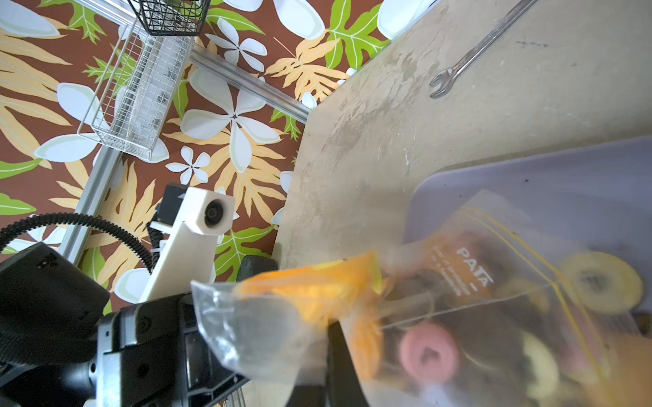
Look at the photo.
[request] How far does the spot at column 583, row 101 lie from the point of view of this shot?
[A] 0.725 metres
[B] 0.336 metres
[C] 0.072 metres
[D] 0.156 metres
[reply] [D]
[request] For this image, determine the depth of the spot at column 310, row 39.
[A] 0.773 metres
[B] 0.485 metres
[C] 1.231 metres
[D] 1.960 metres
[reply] [B]
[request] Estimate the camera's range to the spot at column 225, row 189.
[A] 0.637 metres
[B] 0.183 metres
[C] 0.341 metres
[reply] [A]
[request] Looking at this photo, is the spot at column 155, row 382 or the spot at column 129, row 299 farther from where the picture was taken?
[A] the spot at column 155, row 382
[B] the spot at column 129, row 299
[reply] [B]
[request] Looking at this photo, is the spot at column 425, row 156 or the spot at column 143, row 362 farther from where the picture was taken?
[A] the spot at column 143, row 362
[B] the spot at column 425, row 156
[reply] [B]
